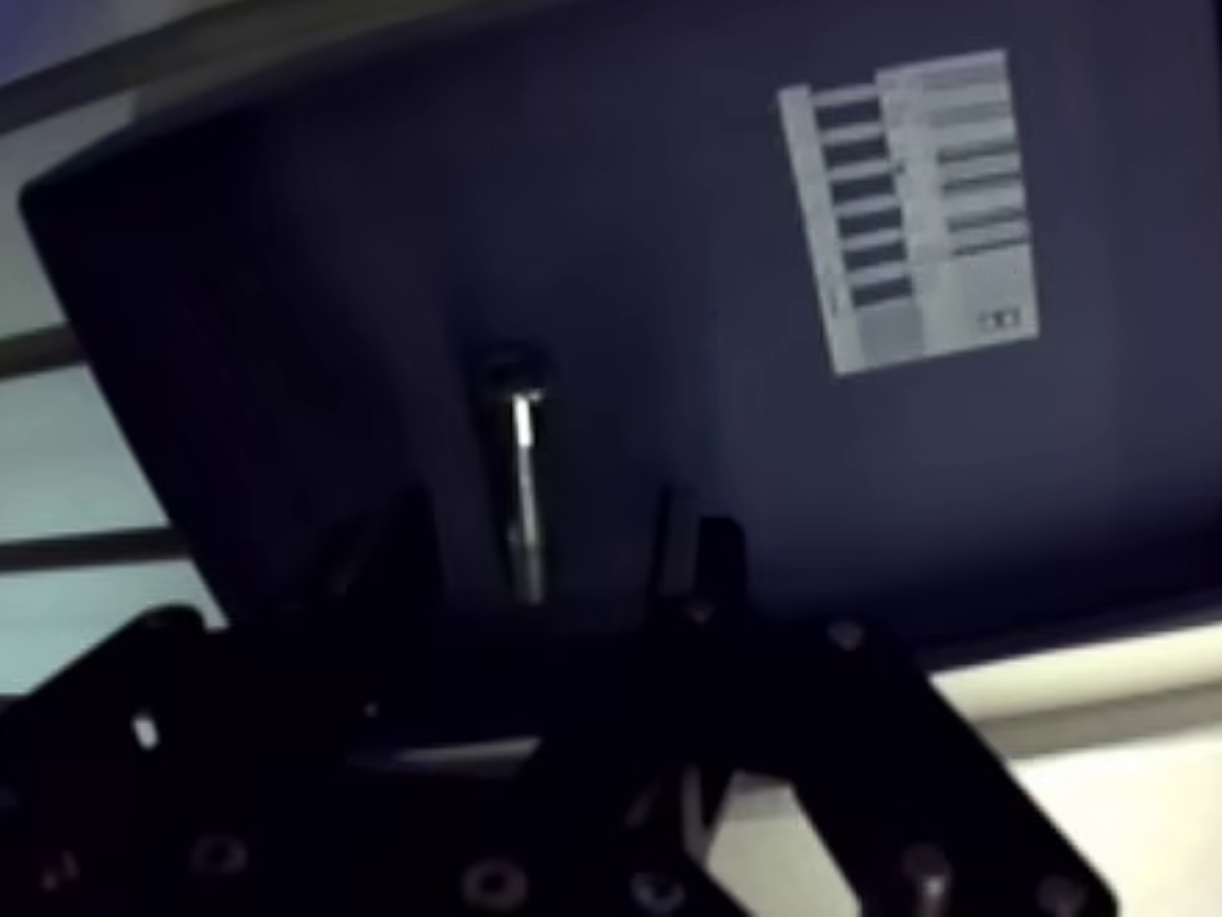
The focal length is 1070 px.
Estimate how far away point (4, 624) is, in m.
0.223
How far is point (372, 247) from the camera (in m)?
0.167
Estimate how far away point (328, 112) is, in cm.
15.6
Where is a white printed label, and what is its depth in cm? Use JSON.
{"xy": [896, 139], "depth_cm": 15.9}
